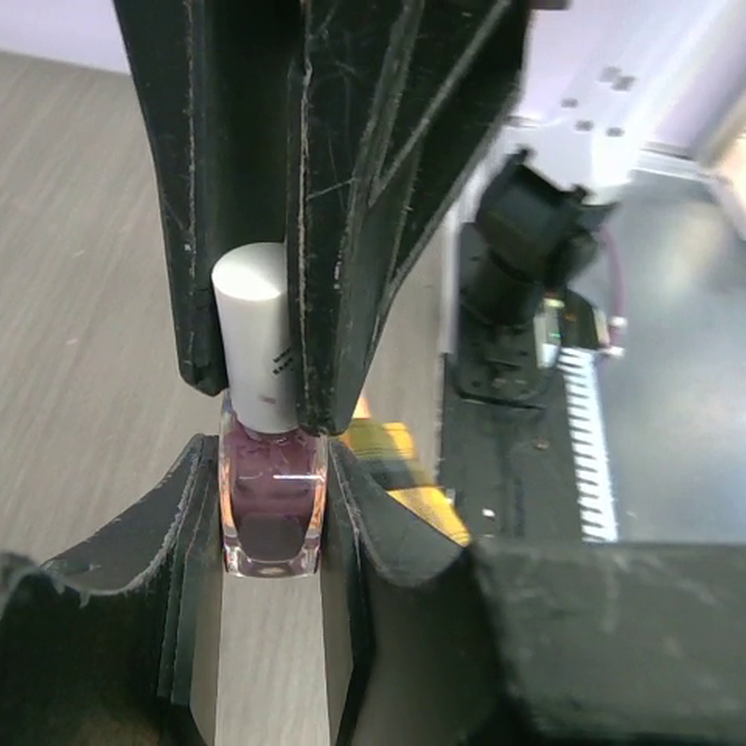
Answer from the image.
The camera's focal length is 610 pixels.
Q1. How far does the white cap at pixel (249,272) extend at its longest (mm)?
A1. My estimate is 33 millimeters.

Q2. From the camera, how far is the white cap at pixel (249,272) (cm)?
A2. 9.0 centimeters, roughly.

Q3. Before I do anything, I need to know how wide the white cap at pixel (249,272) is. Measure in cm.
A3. Somewhere near 1.0 centimeters.

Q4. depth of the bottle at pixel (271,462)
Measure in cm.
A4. 10.8 centimeters, roughly.

